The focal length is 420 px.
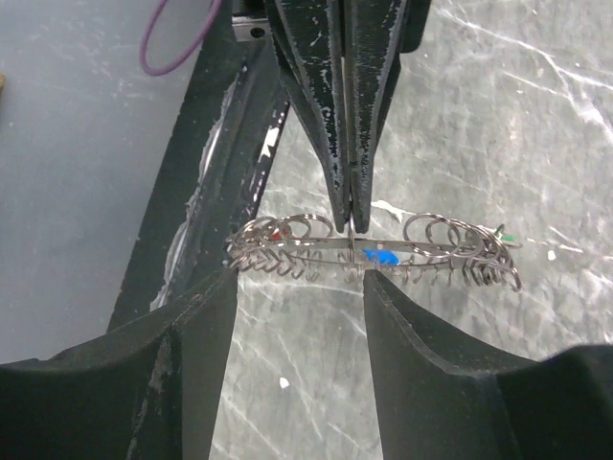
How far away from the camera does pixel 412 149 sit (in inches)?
14.59

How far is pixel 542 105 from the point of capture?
34.6 cm

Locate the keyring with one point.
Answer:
(465,259)

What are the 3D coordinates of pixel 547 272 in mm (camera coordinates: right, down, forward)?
(189, 33, 321)

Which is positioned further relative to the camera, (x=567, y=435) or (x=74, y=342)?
(x=74, y=342)

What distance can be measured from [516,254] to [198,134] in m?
0.321

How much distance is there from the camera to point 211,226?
41.0 centimetres

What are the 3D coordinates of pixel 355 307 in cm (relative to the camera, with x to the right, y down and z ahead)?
(4.3, 6.7, 35.9)

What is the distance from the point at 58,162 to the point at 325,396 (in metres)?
0.396

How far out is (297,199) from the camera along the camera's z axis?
0.393 meters

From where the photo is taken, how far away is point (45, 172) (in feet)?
1.592

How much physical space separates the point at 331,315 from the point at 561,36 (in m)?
0.313

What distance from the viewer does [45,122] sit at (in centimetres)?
50.1

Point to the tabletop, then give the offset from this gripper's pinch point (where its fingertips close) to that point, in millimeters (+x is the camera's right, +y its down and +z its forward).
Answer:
(570, 144), offset (219, -88, 184)

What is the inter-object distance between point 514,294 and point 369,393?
0.142 meters

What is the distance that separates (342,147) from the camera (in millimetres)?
133

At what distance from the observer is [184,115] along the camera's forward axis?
44.2 centimetres

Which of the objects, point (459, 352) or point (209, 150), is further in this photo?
point (209, 150)

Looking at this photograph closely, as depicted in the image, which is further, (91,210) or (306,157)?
(91,210)
